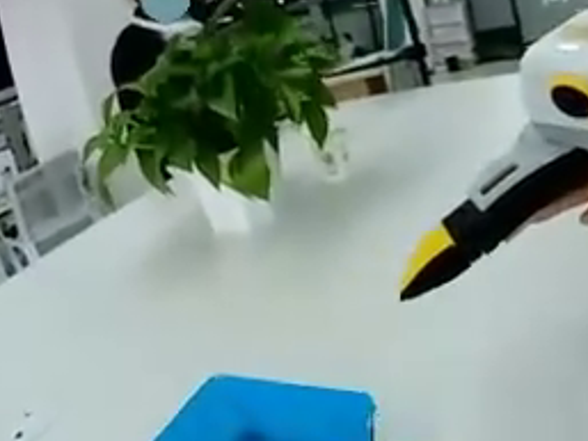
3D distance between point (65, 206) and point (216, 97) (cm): 231
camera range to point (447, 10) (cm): 527
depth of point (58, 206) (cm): 250
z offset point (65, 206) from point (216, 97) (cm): 196
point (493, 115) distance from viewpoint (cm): 101
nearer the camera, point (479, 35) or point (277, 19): point (277, 19)
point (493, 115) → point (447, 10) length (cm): 504
